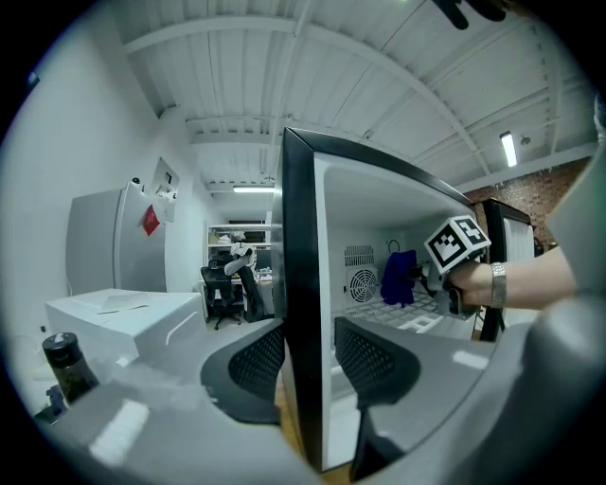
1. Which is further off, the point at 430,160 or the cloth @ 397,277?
Farther: the point at 430,160
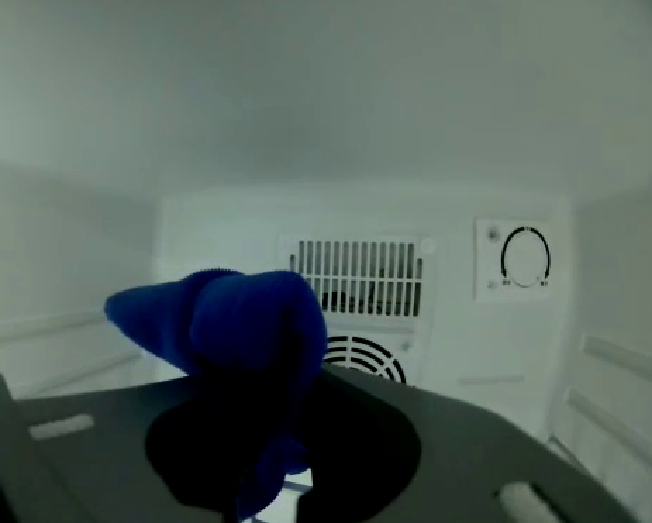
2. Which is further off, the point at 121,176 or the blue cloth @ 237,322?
Farther: the point at 121,176
